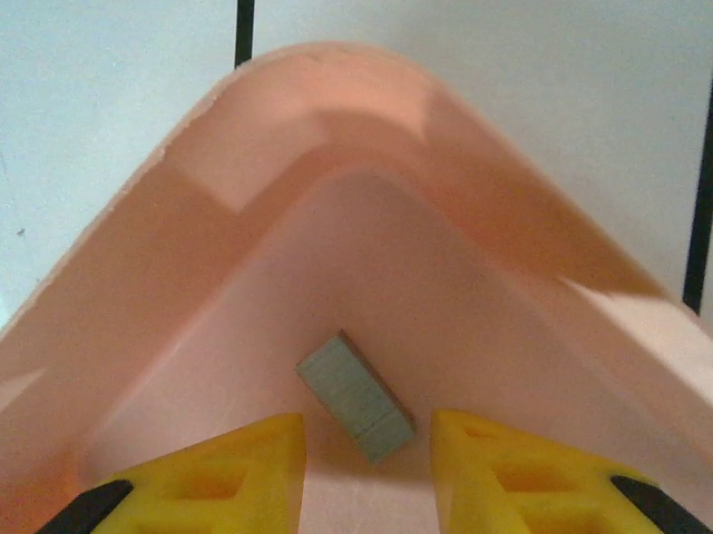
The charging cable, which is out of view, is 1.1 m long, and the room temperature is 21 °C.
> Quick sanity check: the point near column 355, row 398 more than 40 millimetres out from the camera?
Yep.
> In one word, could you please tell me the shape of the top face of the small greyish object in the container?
Rectangular
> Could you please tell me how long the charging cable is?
1.1 m long
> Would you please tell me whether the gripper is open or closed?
The gripper is open.
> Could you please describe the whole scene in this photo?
A small greyish object lies inside a pinkish-orange container, with two yellow gripper fingers visible at the bottom of the view. The container rests on a pale surface crossed by dark lines, and light and shadow fall across its walls.
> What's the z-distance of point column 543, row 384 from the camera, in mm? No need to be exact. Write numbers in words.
Ninety-four millimetres.
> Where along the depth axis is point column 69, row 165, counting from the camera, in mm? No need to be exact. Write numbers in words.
One hundred six millimetres.
